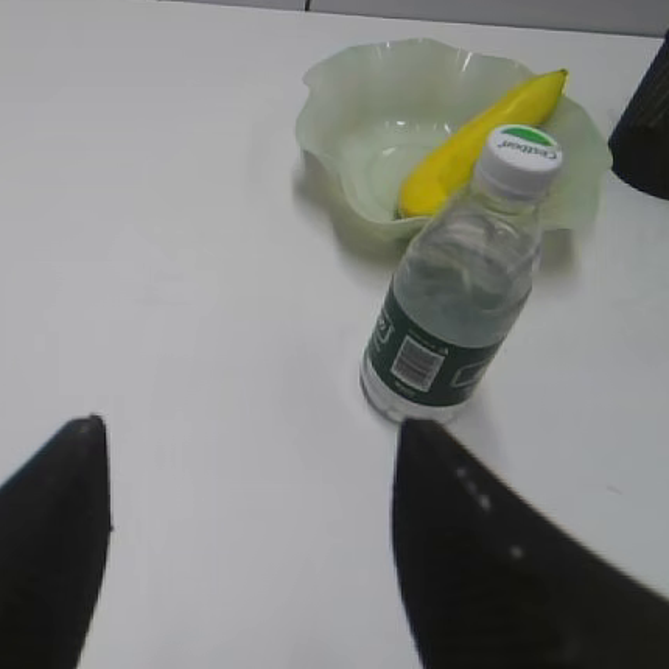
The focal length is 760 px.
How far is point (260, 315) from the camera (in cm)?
45.6
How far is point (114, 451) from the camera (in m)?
0.387
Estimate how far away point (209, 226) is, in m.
0.504
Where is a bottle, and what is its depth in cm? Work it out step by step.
Position in the image: (459, 288)
Edges: (410, 244), (522, 306)
Span in pixels = √((522 − 410)² + (306 − 244)²) = 128 px
Actual span ≈ 5.6 cm
Distance = focal length × actual span ÷ span in pixels = 760 × 5.6 ÷ 128 = 33.2 cm
